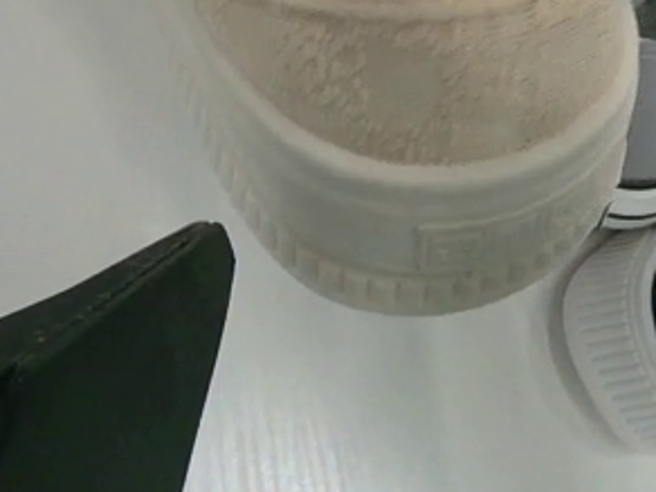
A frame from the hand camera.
Who is nearer to the camera, the point at <365, 135> or the point at <196, 448>?
The point at <365, 135>

I want the depth gap: how far behind the point at <347, 281> is the point at <5, 64>?
About 11.8 centimetres

Is the point at <23, 46> nearer the camera than the point at <463, 135> is?
Nope

Estimate depth: the point at <376, 57>.
About 11.9 centimetres

what's the real distance the point at <347, 281> to the point at <365, 135>
About 3.0 centimetres

dist the point at <5, 64> to the point at <196, 448>?
About 12.3 centimetres

